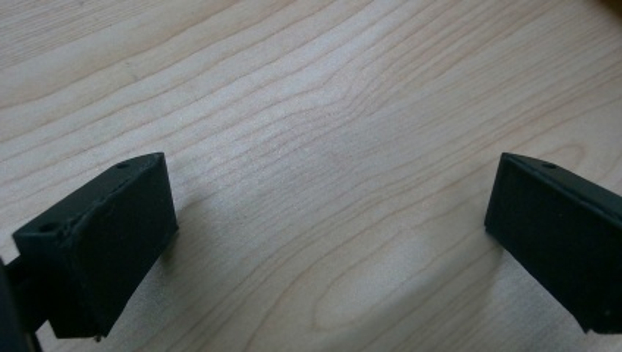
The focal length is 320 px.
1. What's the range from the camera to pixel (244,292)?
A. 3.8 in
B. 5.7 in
A.
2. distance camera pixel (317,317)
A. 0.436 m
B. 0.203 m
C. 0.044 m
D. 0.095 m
D.
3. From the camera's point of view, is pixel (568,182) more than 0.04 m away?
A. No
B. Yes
B.
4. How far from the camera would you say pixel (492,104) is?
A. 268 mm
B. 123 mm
B.
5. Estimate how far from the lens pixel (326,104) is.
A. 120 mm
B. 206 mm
A.
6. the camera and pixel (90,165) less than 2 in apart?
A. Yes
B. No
B.
